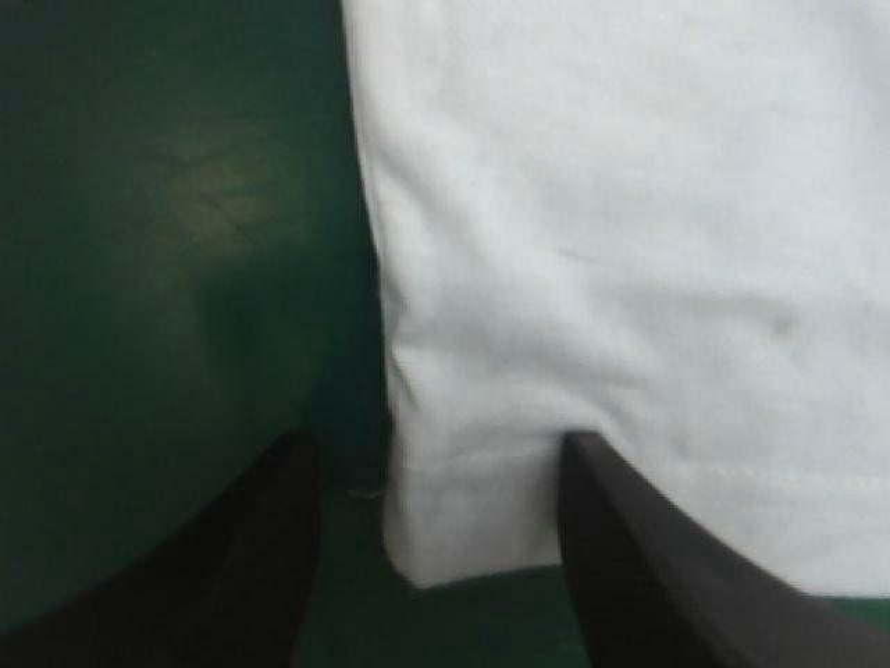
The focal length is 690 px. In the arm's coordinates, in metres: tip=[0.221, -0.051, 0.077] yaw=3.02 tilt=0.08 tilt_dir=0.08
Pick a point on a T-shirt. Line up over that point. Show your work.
T-shirt: at (459, 529)
Spot straight below the gripper: (448, 480)
Offset right in the picture ≈ 0.002 m
Offset up in the picture ≈ -0.011 m
Picture right, in the arm's axes = (cos(yaw), sin(yaw)) = (cos(3.02), sin(3.02)) = (-0.993, 0.121)
Picture up, in the arm's axes = (-sin(yaw), cos(yaw)) = (-0.121, -0.993)
Move = offset right × picture right + offset up × picture up = 0.002 × (-0.993, 0.121) + (-0.011) × (-0.121, -0.993) = (-0.001, 0.011) m
Target = tip + move = (0.221, -0.051) + (-0.001, 0.011) = (0.220, -0.040) m
Distance to move = √((-0.001)² + 0.011²) = 0.011 m
Lined up before the move (within 0.02 m)? 0.011 < 0.02, so yes
